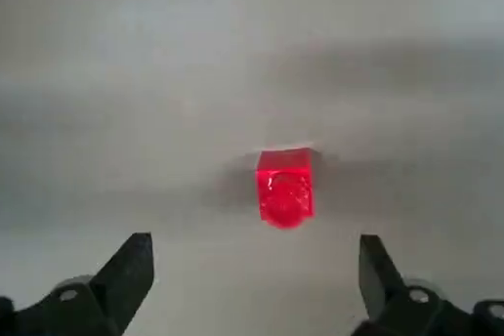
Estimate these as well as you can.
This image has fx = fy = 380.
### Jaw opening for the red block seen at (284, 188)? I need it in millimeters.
32 millimeters.

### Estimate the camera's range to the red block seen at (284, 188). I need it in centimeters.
21.2 centimeters.

